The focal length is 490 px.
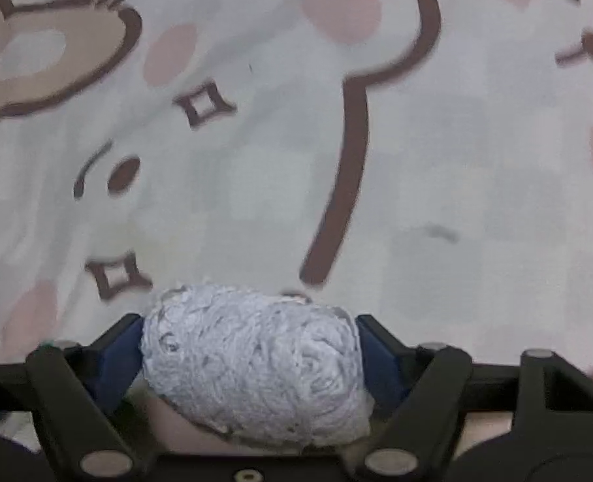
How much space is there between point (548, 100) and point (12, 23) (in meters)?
0.361

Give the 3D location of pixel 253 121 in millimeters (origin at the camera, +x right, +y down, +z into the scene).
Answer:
(-21, -58, 233)

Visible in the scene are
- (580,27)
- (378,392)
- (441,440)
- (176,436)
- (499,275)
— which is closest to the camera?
(441,440)

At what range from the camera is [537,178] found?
204 millimetres

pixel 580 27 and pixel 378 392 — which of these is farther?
pixel 580 27

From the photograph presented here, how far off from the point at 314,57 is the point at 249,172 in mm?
74

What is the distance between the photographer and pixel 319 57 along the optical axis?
0.787 ft

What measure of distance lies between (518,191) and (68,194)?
0.220 metres

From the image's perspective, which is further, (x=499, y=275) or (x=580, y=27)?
(x=580, y=27)

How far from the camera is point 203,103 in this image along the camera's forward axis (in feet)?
0.799

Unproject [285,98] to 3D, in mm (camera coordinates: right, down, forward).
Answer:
(-5, -71, 235)

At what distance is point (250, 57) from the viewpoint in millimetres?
248

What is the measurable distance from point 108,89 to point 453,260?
0.209 m

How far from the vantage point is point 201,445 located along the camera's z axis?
0.539ft

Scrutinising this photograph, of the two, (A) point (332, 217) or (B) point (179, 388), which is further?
(A) point (332, 217)

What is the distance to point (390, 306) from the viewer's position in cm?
18.9

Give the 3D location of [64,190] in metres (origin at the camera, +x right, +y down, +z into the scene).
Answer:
(-0.121, -0.025, 0.233)

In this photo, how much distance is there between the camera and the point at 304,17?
0.816 feet

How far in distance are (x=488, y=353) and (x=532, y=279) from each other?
0.122 feet

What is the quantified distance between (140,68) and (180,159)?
0.247ft

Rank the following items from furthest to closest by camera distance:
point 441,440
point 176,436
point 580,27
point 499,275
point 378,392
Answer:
point 580,27
point 499,275
point 176,436
point 378,392
point 441,440

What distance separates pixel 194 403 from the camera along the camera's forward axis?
12.4 centimetres

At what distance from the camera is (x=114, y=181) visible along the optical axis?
0.232 meters
